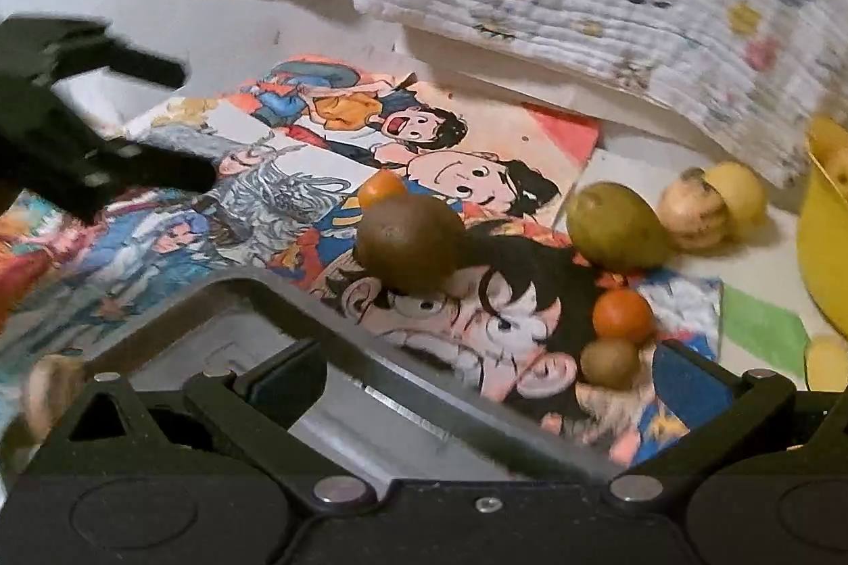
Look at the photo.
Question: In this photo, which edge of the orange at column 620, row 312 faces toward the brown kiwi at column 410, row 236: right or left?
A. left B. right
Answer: A

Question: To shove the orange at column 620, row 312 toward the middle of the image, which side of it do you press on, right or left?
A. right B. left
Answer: A

